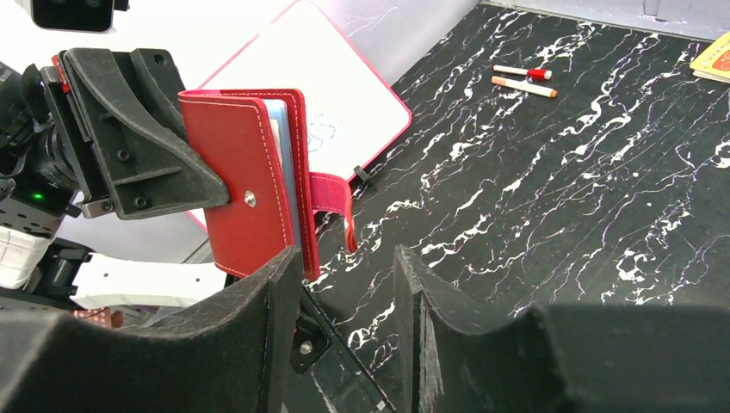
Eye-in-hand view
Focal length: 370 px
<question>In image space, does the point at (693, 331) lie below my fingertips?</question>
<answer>Yes.</answer>
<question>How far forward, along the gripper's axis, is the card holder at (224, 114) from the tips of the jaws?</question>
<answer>0.062 m.</answer>
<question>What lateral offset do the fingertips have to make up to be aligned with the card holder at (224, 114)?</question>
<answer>Left 0.056 m.</answer>
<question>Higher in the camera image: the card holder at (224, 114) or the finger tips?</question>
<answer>The card holder at (224, 114).</answer>
